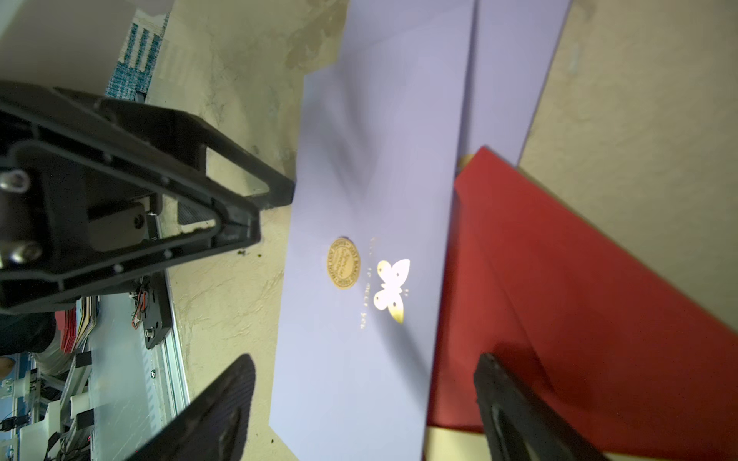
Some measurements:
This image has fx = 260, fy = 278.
**If this camera image were flipped horizontally once, which side of the round gold seal would the red envelope at (619, 351) be on: left or right?**
Left.

**If the round gold seal is nudged a bit to the right in the camera view, does the horizontal gap between it and the red envelope at (619, 351) shrink?**
Yes.

**If the lavender envelope at (380, 122) were put where the red envelope at (619, 351) is and the red envelope at (619, 351) where the lavender envelope at (380, 122) is, would the red envelope at (619, 351) be moving toward the camera?**
No.

